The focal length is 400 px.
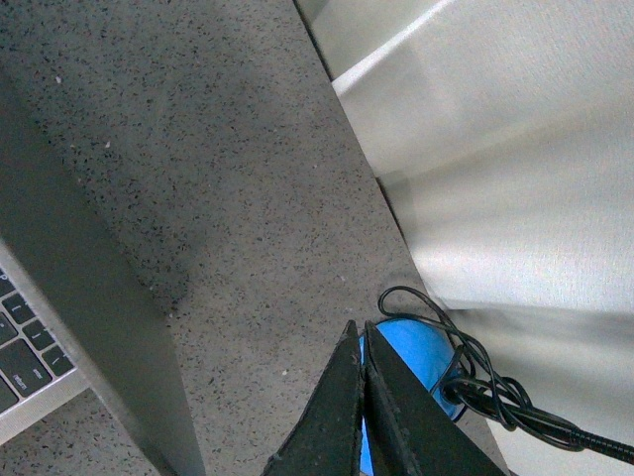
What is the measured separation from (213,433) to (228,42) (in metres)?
0.29

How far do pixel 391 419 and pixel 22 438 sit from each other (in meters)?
0.26

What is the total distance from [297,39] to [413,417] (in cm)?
32.9

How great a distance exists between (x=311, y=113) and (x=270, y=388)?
0.728 feet

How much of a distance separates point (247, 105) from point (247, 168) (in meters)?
0.05

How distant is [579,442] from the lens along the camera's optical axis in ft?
0.81

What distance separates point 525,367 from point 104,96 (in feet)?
1.42

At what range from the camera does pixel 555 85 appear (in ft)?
0.65

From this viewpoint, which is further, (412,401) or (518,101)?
(518,101)

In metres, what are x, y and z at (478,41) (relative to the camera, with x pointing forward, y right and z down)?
(0.212, 0.088, -0.109)

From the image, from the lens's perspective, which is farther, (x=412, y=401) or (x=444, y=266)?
(x=444, y=266)

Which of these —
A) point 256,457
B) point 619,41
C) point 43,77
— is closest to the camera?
point 619,41

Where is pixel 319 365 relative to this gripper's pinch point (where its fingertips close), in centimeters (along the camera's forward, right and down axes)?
(21.8, -0.6, 7.6)

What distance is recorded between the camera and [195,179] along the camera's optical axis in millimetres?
284

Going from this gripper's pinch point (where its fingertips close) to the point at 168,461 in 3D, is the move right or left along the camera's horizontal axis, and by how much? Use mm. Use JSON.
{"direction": "left", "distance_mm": 37}

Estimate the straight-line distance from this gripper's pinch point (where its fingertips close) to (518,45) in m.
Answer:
0.18

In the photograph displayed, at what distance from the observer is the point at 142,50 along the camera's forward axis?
0.894ft

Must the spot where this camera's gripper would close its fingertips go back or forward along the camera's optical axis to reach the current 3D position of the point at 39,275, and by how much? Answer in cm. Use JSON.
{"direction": "back", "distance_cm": 3.0}

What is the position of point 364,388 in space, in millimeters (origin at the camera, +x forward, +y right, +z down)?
(84, 10, 31)

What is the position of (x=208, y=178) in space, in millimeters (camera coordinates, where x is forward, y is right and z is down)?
(288, -80, -47)

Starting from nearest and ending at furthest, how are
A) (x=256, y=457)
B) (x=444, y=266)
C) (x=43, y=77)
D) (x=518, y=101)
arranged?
(x=518, y=101)
(x=43, y=77)
(x=256, y=457)
(x=444, y=266)

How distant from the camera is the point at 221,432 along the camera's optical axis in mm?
282

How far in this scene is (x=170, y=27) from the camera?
0.28m

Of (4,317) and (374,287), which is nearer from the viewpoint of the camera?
(4,317)

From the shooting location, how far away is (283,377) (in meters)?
0.30

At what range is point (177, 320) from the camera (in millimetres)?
274

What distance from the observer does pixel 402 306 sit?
1.173 ft
